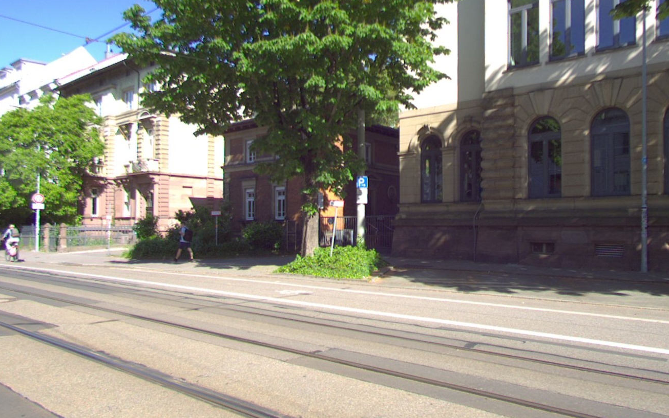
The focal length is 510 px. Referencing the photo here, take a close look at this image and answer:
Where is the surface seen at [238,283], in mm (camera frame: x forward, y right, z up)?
(14500, -2643, -2025)

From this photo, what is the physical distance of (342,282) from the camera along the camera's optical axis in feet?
48.8

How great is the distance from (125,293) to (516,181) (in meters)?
13.4

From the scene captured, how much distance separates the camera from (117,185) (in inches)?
1567

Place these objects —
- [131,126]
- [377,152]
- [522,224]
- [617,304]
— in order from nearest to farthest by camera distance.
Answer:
[617,304] < [522,224] < [377,152] < [131,126]

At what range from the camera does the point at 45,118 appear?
109ft

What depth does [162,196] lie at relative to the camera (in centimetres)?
3545

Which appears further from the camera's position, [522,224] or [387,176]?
[387,176]

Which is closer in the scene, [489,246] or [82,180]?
[489,246]

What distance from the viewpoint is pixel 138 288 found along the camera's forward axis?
1296 cm

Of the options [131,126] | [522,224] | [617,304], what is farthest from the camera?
[131,126]

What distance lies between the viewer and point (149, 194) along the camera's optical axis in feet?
119

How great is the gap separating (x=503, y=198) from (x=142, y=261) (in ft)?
53.9

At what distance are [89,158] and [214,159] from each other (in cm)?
819

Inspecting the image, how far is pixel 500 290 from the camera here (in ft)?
40.9

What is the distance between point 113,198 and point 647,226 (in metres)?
36.1

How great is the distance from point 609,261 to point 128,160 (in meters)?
34.3

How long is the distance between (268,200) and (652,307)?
71.9ft

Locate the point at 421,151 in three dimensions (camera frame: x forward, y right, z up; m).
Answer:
(22.70, 3.95, 2.52)

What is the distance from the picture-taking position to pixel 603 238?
16.2m

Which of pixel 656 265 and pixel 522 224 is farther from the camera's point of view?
pixel 522 224

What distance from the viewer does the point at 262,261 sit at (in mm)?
22341

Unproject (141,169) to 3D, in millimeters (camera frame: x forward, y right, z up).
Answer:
(36900, -13424, 2724)
